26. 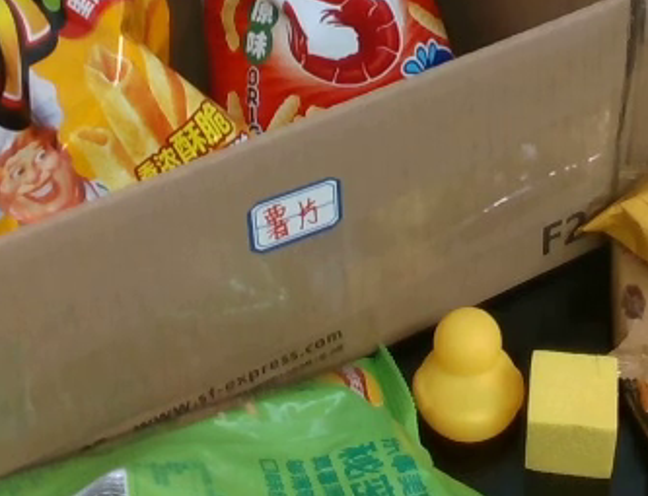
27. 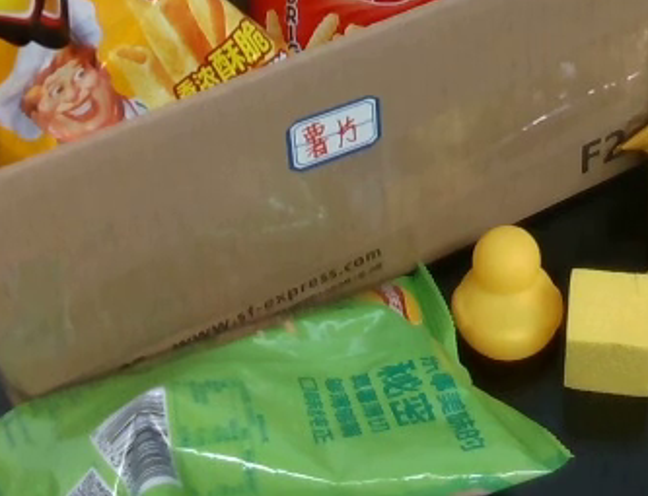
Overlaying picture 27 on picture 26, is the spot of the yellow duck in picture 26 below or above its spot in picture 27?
below
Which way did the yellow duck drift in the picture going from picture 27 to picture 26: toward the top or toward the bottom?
toward the bottom
